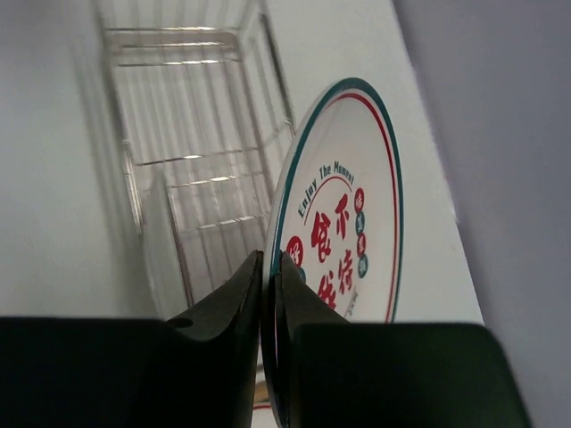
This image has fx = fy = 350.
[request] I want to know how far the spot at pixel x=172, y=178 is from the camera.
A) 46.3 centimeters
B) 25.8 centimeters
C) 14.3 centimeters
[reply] A
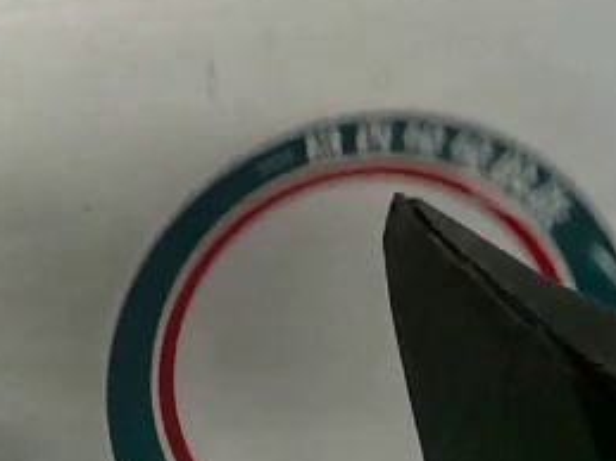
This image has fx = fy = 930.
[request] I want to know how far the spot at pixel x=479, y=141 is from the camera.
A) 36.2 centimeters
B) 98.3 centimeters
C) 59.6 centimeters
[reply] A
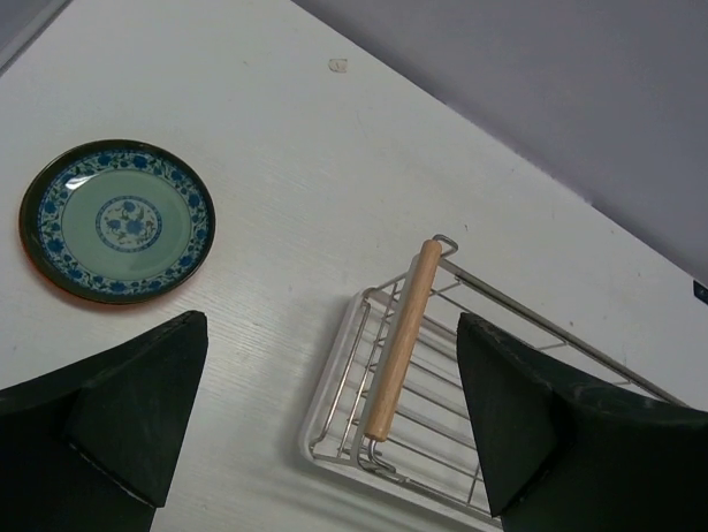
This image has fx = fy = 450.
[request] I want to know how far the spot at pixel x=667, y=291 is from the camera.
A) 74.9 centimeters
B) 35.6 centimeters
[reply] A
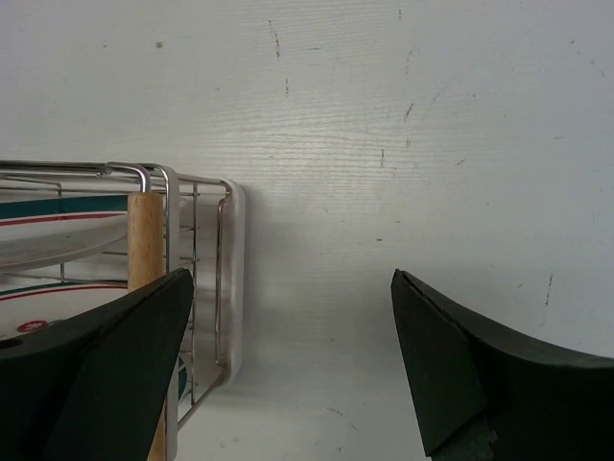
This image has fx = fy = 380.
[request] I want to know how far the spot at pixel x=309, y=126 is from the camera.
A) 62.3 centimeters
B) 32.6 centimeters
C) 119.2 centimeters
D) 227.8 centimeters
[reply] B
